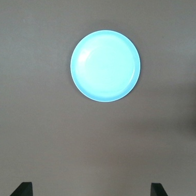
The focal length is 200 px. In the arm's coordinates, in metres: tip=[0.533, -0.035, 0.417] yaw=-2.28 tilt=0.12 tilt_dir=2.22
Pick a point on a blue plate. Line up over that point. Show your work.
Blue plate: at (105, 66)
Spot straight below the gripper: (104, 109)
Offset right in the image ≈ 0.006 m
Offset up in the image ≈ 0.120 m
Image right, in the arm's axes = (cos(yaw), sin(yaw)) = (cos(-2.28), sin(-2.28)) = (-0.651, -0.759)
Image up, in the arm's axes = (-sin(yaw), cos(yaw)) = (0.759, -0.651)
Move = offset right × image right + offset up × image up = 0.006 × (-0.651, -0.759) + 0.120 × (0.759, -0.651) = (0.087, -0.083) m
Target = tip + move = (0.533, -0.035) + (0.087, -0.083) = (0.620, -0.118) m
Length of the move = √(0.087² + (-0.083)²) = 0.120 m
Lined up already (within 0.02 m)? 0.120 ≥ 0.02, so no
